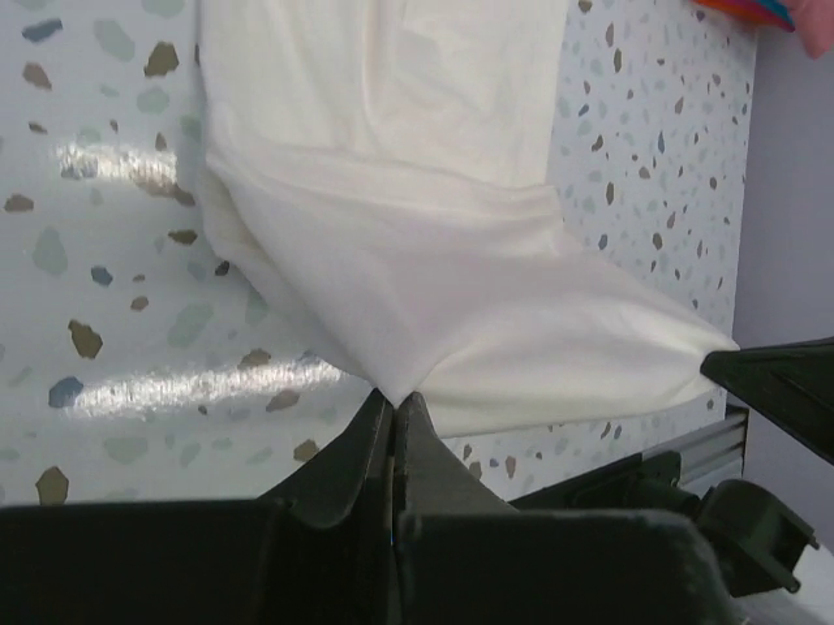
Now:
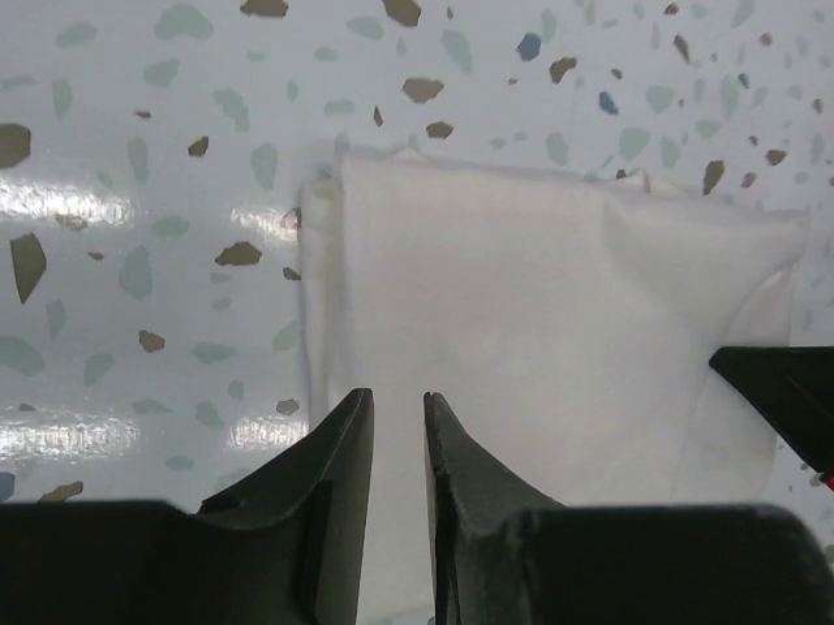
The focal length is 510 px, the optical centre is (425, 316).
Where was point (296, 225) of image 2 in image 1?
out of view
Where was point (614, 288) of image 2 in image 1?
out of view
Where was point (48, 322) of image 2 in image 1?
out of view
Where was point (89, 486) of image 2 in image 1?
out of view
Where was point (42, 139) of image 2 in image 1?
out of view
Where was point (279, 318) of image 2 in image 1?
out of view
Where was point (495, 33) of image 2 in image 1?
out of view
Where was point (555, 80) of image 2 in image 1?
out of view
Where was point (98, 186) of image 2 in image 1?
out of view
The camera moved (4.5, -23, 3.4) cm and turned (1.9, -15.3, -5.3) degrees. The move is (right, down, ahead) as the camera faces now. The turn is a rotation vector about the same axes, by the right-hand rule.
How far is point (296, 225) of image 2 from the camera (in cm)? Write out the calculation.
Match in image 1: out of view, so can't triangulate
Depth ≈ 23.1 cm
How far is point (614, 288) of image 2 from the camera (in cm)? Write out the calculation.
Match in image 1: out of view, so can't triangulate
Depth ≈ 27.9 cm
